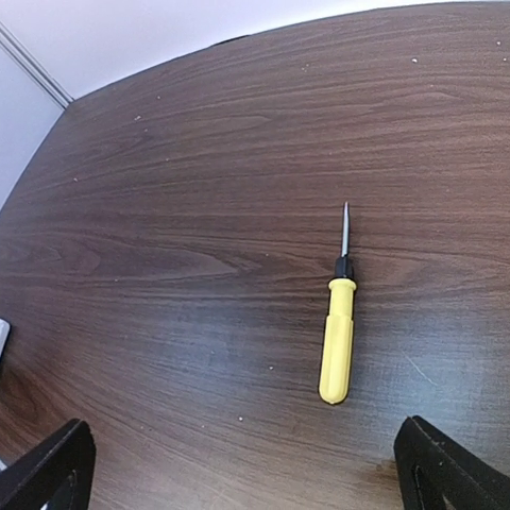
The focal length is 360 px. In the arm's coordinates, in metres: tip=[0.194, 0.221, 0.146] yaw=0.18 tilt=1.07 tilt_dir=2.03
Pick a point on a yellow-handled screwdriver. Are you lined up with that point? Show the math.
Yellow-handled screwdriver: at (335, 372)
Spot straight below the gripper: (347, 449)
Error right in the picture ≈ 0.001 m
Error up in the picture ≈ 0.048 m
Picture right, in the arm's axes = (cos(yaw), sin(yaw)) = (cos(0.18), sin(0.18)) = (0.984, 0.179)
Picture up, in the arm's axes = (-sin(yaw), cos(yaw)) = (-0.179, 0.984)
Move = error right × picture right + error up × picture up = 0.001 × (0.984, 0.179) + 0.048 × (-0.179, 0.984) = (-0.008, 0.047) m
New position = tip + move = (0.194, 0.221) + (-0.008, 0.047) = (0.186, 0.268) m
Distance to move = √((-0.008)² + 0.047²) = 0.048 m
Lined up (within 0.02 m)? 0.048 ≥ 0.02, so no
